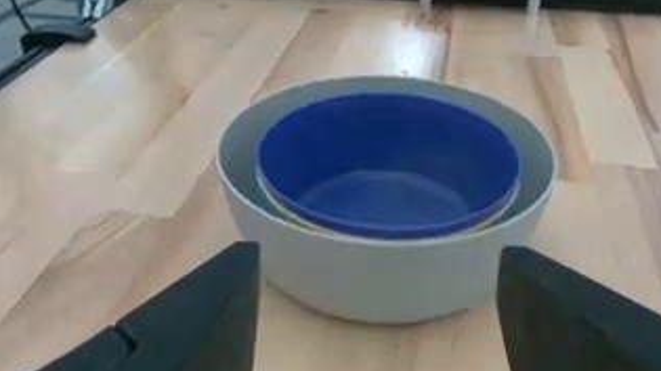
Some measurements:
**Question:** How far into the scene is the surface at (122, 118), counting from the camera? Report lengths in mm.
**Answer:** It's about 464 mm away.

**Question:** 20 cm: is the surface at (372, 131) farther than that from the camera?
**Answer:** yes

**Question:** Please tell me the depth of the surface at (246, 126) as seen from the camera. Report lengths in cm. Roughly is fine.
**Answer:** Maybe 34 cm.

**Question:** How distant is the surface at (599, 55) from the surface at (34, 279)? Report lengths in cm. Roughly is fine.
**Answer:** The distance is about 46 cm.

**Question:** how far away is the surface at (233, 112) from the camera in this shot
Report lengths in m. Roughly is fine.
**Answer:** It's roughly 0.48 m from the lens.

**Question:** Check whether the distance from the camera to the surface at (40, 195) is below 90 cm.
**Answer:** yes

